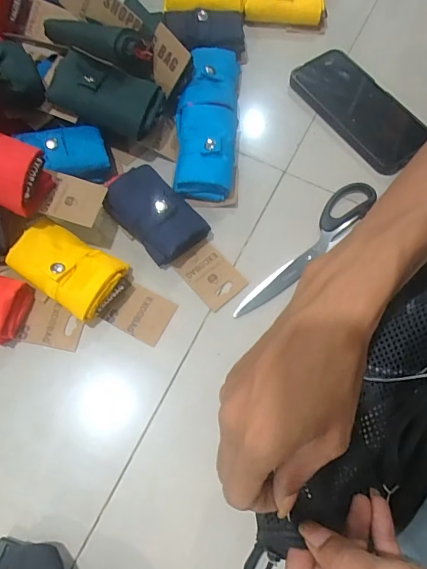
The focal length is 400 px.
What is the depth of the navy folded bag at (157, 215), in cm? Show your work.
Endpoints: (119, 176), (189, 249)
True size: about 9.8 cm
Size in pixels = sqrt((189 - 119)^2 + (249 - 176)^2) = 101 px
Depth = focal length * true size / size in pixels = 400 * 9.8 / 101 = 38.8 cm
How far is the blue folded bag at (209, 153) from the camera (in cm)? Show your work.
Endpoints: (207, 104), (203, 200)
True size: about 9.9 cm
Size in pixels = sqrt((207 - 203)^2 + (200 - 104)^2) = 96 px
Depth = focal length * true size / size in pixels = 400 * 9.9 / 96 = 41.2 cm
